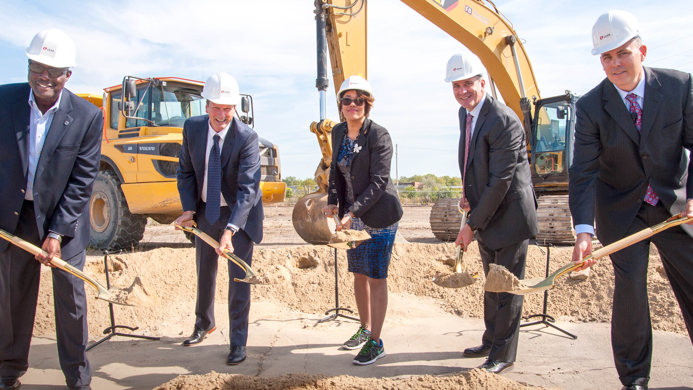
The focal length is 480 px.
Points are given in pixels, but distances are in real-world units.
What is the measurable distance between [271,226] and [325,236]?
6348 mm

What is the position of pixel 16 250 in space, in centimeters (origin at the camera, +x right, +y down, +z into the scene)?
(-197, 33, 286)

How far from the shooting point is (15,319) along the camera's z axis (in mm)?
2934

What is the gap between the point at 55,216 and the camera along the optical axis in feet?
9.14

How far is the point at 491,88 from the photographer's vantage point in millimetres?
8953

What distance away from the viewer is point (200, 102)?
8383 mm

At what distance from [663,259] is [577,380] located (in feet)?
3.17

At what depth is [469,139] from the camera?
3361 mm

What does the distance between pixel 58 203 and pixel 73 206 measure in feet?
0.28

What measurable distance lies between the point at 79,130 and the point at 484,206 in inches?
99.9

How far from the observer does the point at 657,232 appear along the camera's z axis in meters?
2.64

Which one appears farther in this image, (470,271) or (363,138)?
(470,271)

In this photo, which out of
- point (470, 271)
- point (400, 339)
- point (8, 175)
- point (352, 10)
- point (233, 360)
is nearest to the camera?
point (8, 175)

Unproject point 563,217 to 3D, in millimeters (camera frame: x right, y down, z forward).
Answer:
(3849, 407, 8516)

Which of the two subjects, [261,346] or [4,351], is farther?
[261,346]

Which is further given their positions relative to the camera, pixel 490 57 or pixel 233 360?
pixel 490 57

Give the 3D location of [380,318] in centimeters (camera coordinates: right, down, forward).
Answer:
(24, 89, 346)

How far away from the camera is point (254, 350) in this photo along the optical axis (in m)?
3.80

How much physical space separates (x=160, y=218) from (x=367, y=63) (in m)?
4.60

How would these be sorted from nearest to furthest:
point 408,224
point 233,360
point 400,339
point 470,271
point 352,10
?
point 233,360 → point 400,339 → point 470,271 → point 352,10 → point 408,224

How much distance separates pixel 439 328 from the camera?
4473mm

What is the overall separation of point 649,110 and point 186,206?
3.09 metres

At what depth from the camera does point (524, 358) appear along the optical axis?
3570 mm
